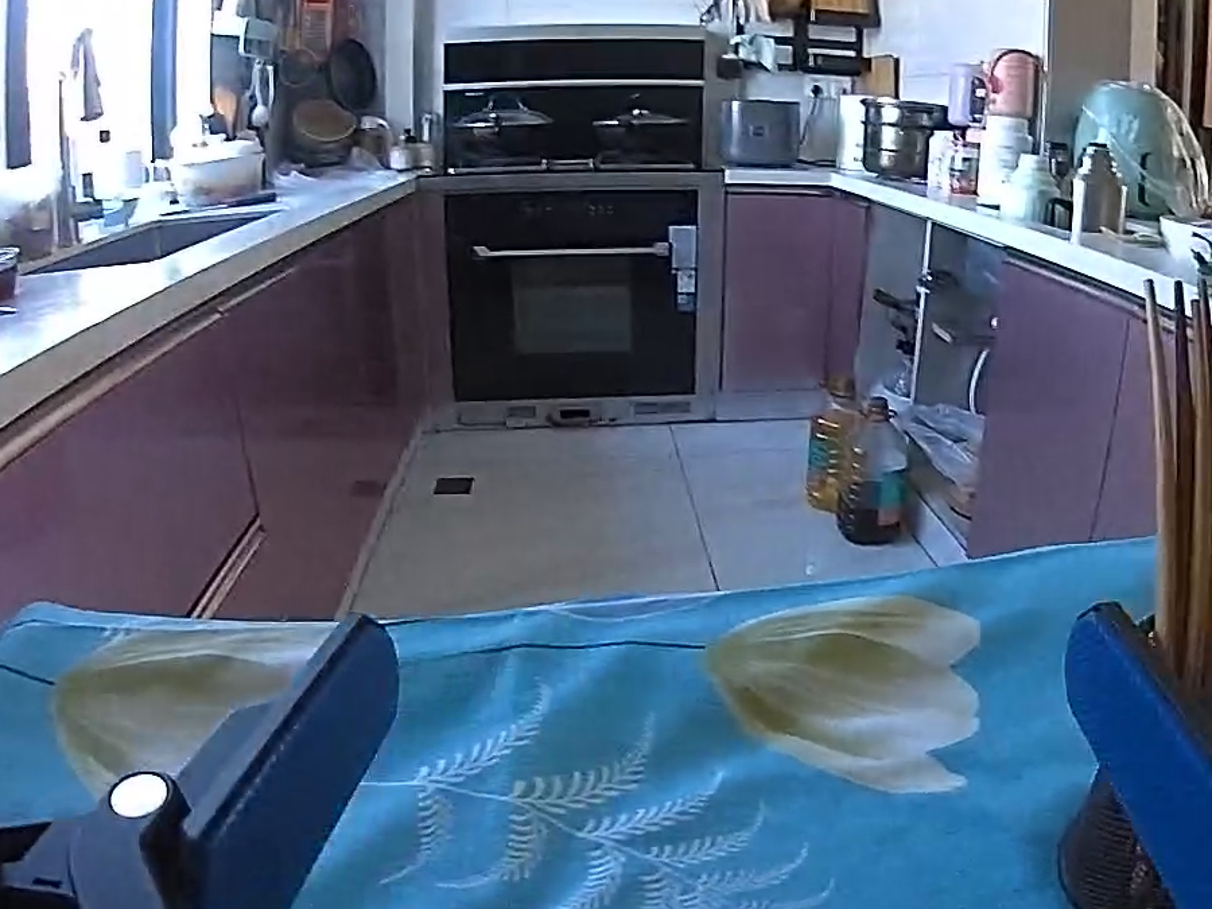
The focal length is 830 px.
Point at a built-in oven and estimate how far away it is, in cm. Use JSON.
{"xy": [583, 298], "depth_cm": 244.6}
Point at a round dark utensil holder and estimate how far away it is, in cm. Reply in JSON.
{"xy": [1107, 876], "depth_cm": 22.8}
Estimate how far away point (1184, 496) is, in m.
0.257
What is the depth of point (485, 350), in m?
2.438
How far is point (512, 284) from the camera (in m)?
2.386
